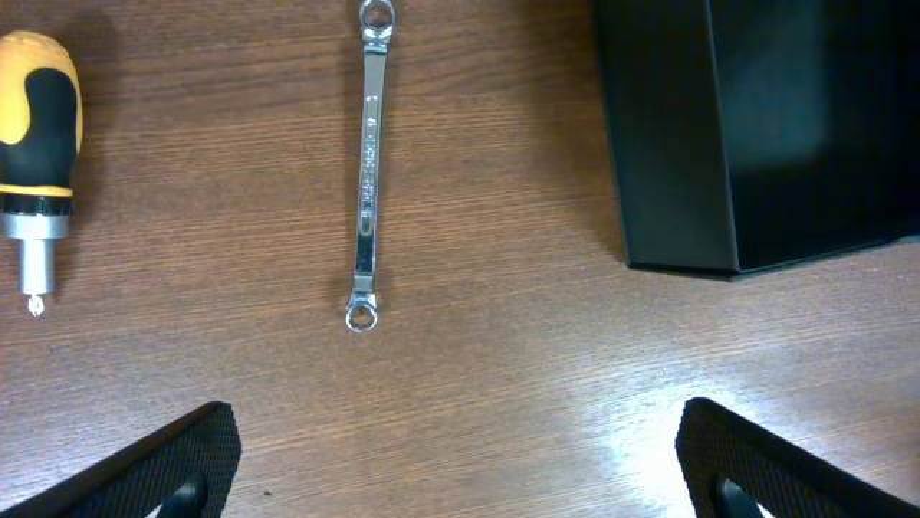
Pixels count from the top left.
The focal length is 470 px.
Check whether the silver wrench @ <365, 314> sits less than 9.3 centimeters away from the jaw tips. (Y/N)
N.
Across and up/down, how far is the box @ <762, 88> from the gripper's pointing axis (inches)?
To center the box @ <762, 88> on the tool axis, the gripper moves 7.1 inches right and 1.7 inches up.
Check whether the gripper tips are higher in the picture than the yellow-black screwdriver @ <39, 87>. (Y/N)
N.
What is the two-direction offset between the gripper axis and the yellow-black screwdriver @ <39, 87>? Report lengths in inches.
It's 6.7 inches left and 2.1 inches up in the gripper's frame.
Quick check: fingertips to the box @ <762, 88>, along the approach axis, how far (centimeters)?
Roughly 22.2 centimeters.
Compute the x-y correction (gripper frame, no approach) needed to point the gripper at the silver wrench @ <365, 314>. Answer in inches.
The in-plane displacement from the gripper axis to the silver wrench @ <365, 314> amounts to 2.0 inches left and 2.4 inches down.
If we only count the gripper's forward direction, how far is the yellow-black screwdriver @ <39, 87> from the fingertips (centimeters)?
12.9 centimeters forward.
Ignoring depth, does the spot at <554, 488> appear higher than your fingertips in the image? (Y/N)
N.
